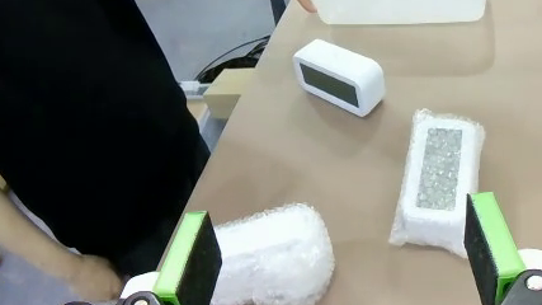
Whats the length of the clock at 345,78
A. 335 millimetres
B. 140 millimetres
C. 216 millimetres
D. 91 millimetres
B

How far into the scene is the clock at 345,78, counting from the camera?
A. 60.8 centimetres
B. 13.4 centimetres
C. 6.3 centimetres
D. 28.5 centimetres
A

